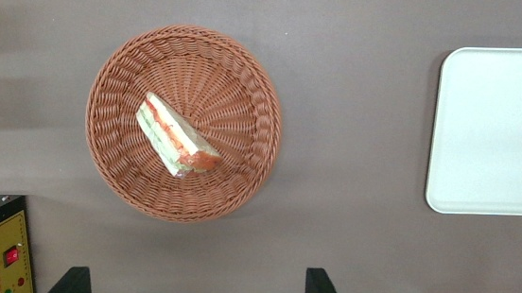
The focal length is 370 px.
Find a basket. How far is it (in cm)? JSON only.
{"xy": [245, 65], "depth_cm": 53.7}
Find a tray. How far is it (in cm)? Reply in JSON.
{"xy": [481, 132], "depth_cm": 58.3}
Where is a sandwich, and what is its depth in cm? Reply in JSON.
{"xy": [176, 134], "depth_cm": 50.0}
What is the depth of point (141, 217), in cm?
63.3
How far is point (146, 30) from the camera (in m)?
0.575
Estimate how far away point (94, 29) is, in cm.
57.7
